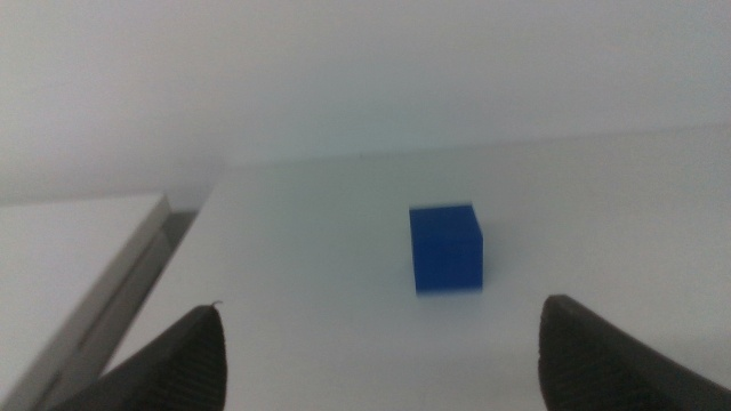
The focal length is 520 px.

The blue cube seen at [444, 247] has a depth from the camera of 0.373 metres.
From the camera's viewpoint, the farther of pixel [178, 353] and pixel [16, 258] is pixel [16, 258].
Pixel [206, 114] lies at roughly 0.615 metres from the camera.
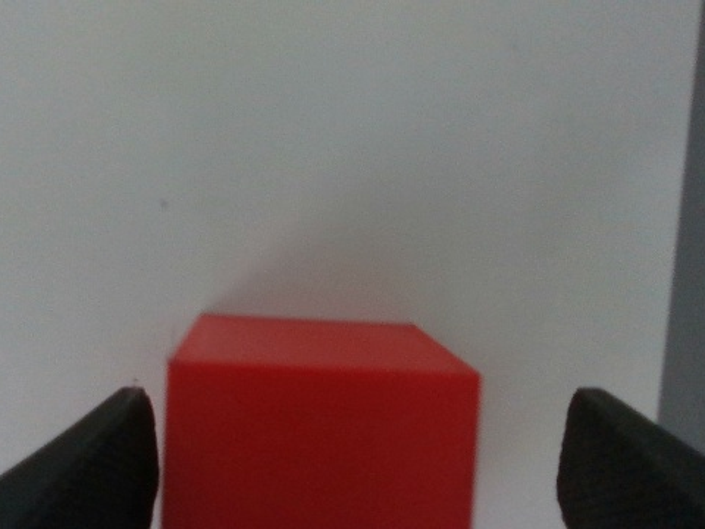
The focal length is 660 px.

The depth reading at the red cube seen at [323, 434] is 0.111 metres.
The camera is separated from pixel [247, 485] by 0.109 metres.
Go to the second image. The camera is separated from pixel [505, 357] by 0.164 metres.
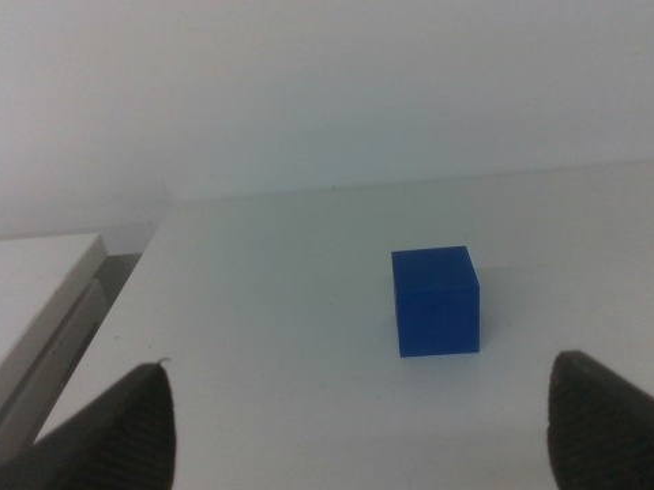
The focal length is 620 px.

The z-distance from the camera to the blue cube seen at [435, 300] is 0.371 metres.
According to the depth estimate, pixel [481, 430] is 0.339 metres from the camera.
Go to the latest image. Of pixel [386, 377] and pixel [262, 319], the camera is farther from pixel [262, 319].
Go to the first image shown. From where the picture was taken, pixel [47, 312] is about 0.433 metres away.
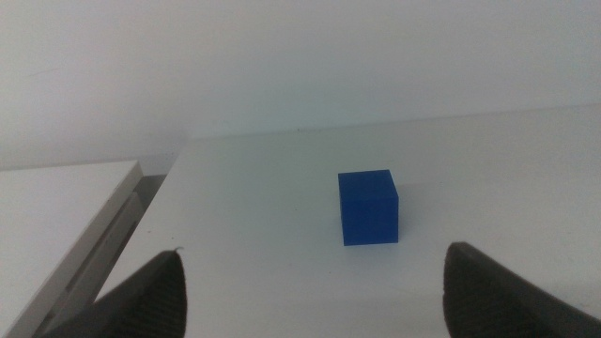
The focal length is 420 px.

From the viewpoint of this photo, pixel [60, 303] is 0.422 metres away.
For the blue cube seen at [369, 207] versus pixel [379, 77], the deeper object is pixel [379, 77].
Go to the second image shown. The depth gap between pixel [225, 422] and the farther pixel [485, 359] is 0.055 metres.
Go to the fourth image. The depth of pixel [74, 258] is 0.450 metres.
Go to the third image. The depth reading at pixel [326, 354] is 0.413 metres.
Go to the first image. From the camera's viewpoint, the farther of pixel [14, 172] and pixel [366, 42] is pixel [14, 172].
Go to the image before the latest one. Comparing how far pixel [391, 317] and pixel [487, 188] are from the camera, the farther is pixel [487, 188].
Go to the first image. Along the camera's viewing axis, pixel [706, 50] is 0.565 metres out.
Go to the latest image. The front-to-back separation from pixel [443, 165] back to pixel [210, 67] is 0.086 metres.
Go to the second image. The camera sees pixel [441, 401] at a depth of 0.124 metres.
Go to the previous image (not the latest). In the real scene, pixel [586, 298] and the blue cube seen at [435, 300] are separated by 0.127 metres, point to point.
